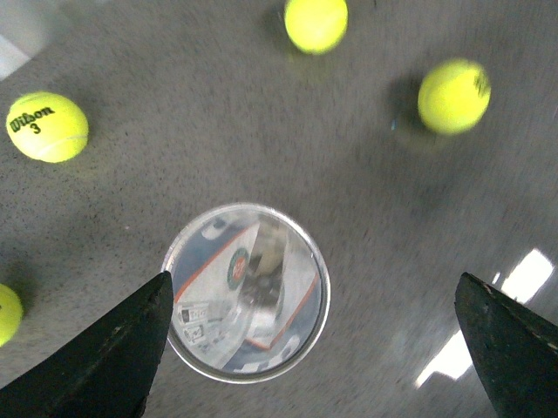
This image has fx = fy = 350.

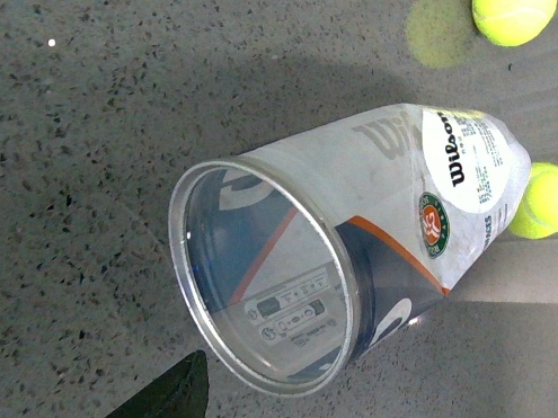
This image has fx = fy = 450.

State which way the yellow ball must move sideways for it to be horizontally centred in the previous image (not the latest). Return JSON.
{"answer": "right"}

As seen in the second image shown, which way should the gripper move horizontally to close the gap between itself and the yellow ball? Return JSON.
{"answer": "right"}

